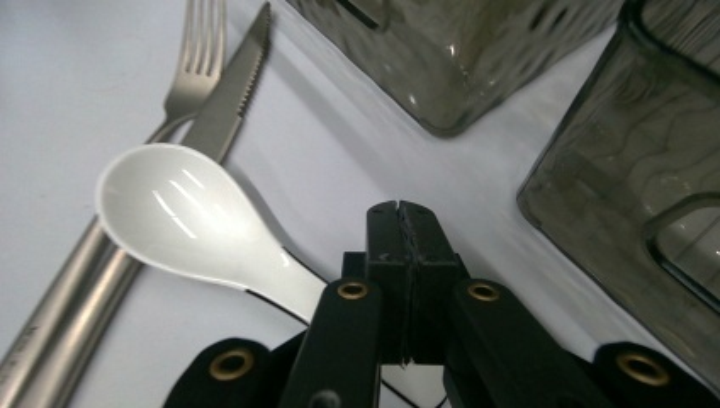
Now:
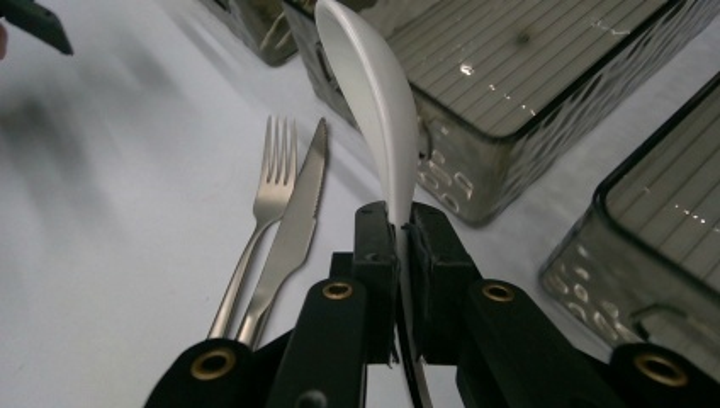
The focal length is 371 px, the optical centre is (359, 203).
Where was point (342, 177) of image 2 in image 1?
[282, 72]
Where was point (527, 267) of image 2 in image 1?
[503, 187]
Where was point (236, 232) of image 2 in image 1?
[139, 128]
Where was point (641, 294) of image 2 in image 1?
[671, 185]
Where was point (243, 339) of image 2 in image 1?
[122, 254]
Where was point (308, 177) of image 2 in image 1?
[239, 68]
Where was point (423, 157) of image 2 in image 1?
[377, 27]
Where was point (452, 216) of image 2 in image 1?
[415, 124]
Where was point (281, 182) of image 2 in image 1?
[203, 72]
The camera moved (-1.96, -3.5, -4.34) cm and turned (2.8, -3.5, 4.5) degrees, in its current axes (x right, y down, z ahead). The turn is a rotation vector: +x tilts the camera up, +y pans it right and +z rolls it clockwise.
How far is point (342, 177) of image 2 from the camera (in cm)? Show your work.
In image 1: (282, 72)
Lens distortion: small
Corrected for the turn = (282, 72) rotated by (-2.8, 3.5, -4.5) degrees = (297, 99)
Parallax in y = 99 - 177 = -78 px
Pixels from centre = 99 - 203 = -104 px
Depth = (focal length · move down - pixels from centre · move ahead) / parallax = (371 · (-3.5) - (-104) · (-4.34)) / (-78) = (-1298.5 - 451.36) / (-78) = -1749.86 / (-78) = 22.4 cm
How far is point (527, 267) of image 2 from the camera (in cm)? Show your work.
In image 1: (503, 187)
Lens distortion: small
Corrected for the turn = (503, 187) rotated by (-2.8, 3.5, -4.5) degrees = (528, 193)
Parallax in y = 193 - 267 = -74 px
Pixels from centre = 193 - 203 = -10 px
Depth = (focal length · move down - pixels from centre · move ahead) / parallax = (371 · (-3.5) - (-10) · (-4.34)) / (-74) = (-1298.5 - 43.4) / (-74) = -1341.9 / (-74) = 18.1 cm
